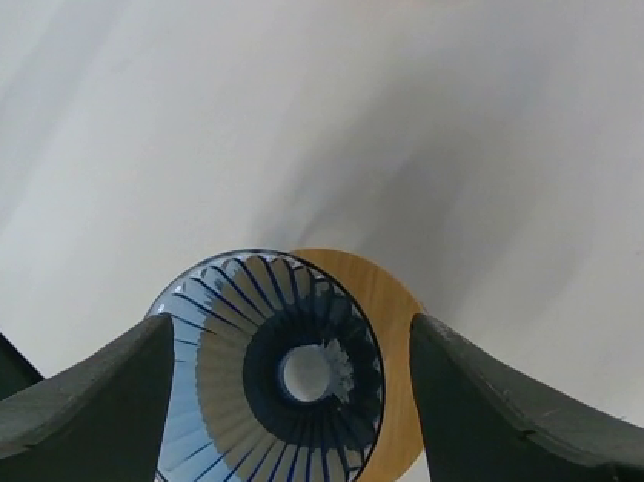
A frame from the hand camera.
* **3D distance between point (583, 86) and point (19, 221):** 42.2 centimeters.
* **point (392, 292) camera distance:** 27.8 centimeters.
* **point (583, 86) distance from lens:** 37.4 centimeters.
